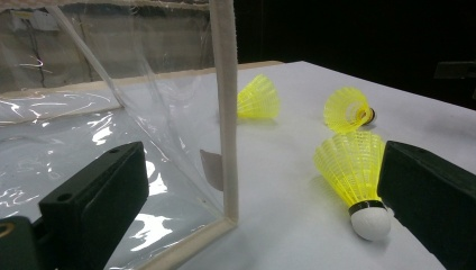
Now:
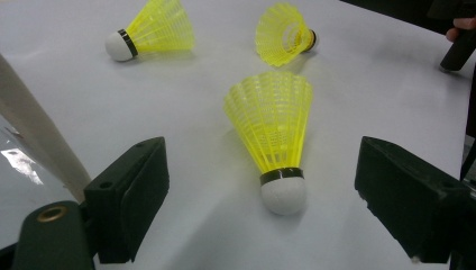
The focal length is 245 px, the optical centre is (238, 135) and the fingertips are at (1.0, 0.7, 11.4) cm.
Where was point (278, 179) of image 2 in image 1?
[366, 208]
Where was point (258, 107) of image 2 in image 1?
[347, 155]
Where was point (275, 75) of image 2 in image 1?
[358, 133]
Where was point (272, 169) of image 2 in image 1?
[360, 201]
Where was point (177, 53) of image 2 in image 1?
[263, 120]
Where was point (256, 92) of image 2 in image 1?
[344, 144]
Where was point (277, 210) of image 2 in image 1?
[367, 236]
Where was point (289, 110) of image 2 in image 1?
[370, 158]
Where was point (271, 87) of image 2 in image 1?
[356, 141]
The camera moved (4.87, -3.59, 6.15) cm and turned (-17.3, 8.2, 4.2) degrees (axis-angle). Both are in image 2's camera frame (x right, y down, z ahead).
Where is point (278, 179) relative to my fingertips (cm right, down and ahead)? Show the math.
Same point in image 1: (366, 208)
Lens distortion: small
Corrected for the turn = (366, 208) rotated by (17.3, -8.2, -4.2) degrees = (322, 123)
Parallax in y = 123 - 179 = -56 px
Pixels from centre = 123 - 135 = -12 px
Depth = (focal length * move down - pixels from centre * move ahead) / parallax = (245 * (-3.59) - (-12) * 6.15) / (-56) = (-879.55 - (-73.8)) / (-56) = -805.75 / (-56) = 14.4 cm
Right of the camera = (x - centre x) * depth / focal length = (278 - 238) * 14.4 / 245 = 2.4 cm
Down from the camera = (y - centre y) * depth / focal length = (179 - 135) * 14.4 / 245 = 2.6 cm
Offset = (right, down, depth) - fingertips = (2.4, 2.6, 14.4) - (1.0, 0.7, 11.4) = (1.4, 1.9, 3.0) cm
Between the fingers? no
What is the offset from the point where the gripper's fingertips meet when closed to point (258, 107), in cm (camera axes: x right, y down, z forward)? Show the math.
Same point in image 1: (347, 155)
Lens distortion: small
Corrected for the turn = (347, 155) rotated by (17.3, -8.2, -4.2) degrees = (308, 74)
Parallax in x = 308 - 258 = 50 px
Pixels from centre = 308 - 238 = 70 px
Depth = (focal length * move right - pixels from centre * move ahead) / parallax = (245 * 4.87 - 70 * 6.15) / 50 = (1193.15 - 430.5) / 50 = 762.65 / 50 = 15.3 cm
Right of the camera = (x - centre x) * depth / focal length = (258 - 238) * 15.3 / 245 = 1.2 cm
Down from the camera = (y - centre y) * depth / focal length = (107 - 135) * 15.3 / 245 = -1.7 cm
Offset = (right, down, depth) - fingertips = (1.2, -1.7, 15.3) - (1.0, 0.7, 11.4) = (0.2, -2.4, 3.9) cm
Between the fingers? no
